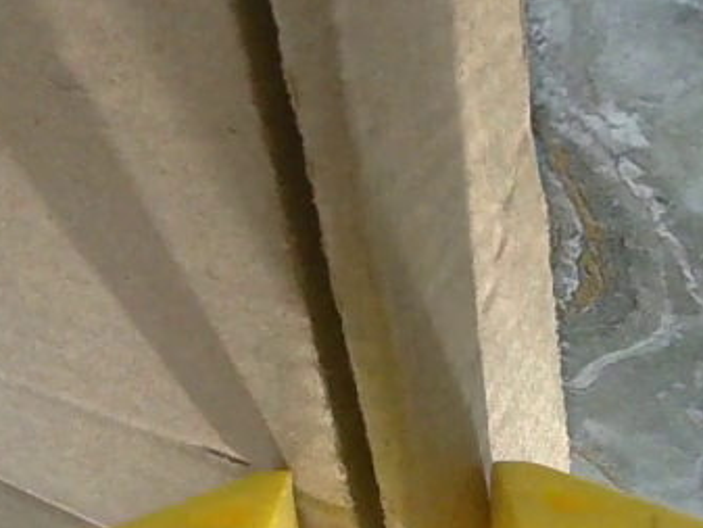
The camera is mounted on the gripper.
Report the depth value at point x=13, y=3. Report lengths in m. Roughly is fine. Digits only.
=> 0.09
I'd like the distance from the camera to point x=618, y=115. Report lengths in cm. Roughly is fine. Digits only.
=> 9
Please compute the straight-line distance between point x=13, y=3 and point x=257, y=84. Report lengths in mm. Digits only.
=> 35
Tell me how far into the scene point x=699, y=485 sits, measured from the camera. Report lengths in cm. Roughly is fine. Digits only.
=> 11
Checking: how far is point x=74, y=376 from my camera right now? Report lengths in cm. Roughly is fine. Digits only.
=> 13
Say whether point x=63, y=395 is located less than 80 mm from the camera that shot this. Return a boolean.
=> false
